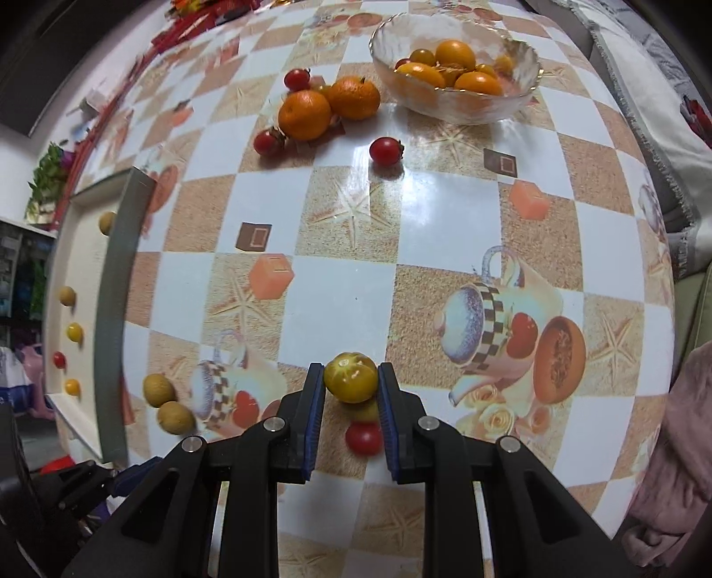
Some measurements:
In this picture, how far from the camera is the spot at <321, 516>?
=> 14.2cm
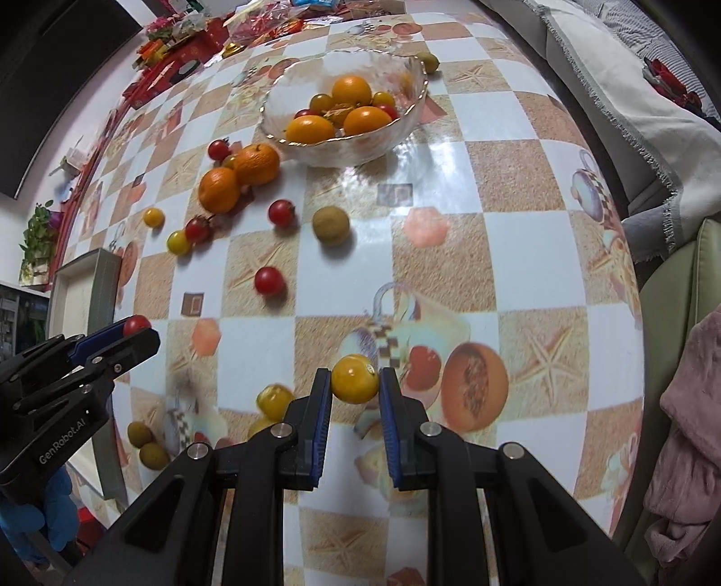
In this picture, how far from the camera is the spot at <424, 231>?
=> 16.8cm
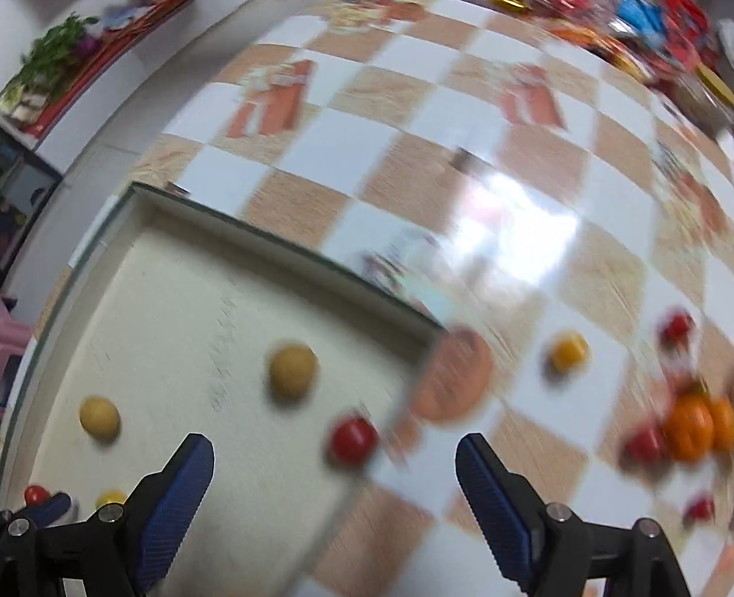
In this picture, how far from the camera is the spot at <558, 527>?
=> 6.2cm
